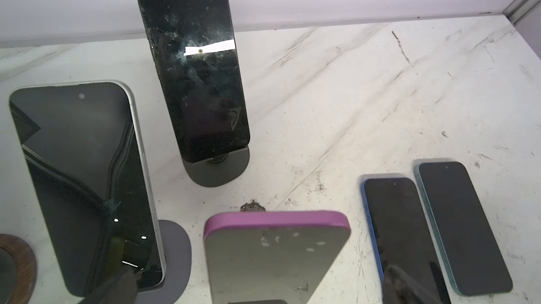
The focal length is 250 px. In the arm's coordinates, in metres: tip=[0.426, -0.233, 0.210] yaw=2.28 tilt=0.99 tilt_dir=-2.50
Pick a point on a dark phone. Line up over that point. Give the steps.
Dark phone: at (404, 247)
Spot straight below the gripper: (248, 287)
Error right in the image ≈ 0.186 m
Error up in the image ≈ 0.038 m
Image right, in the arm's axes = (cos(yaw), sin(yaw)) = (cos(2.28), sin(2.28)) = (-0.651, 0.759)
Image up, in the arm's axes = (-sin(yaw), cos(yaw)) = (-0.759, -0.651)
Move = error right · image right + error up · image up = 0.186 · (-0.651, 0.759) + 0.038 · (-0.759, -0.651) = (-0.150, 0.116) m
Target = tip + move = (0.426, -0.233) + (-0.150, 0.116) = (0.276, -0.117) m
Distance to move = √((-0.150)² + 0.116²) = 0.190 m
Lined up to begin with (within 0.02 m)? 0.190 ≥ 0.02, so no
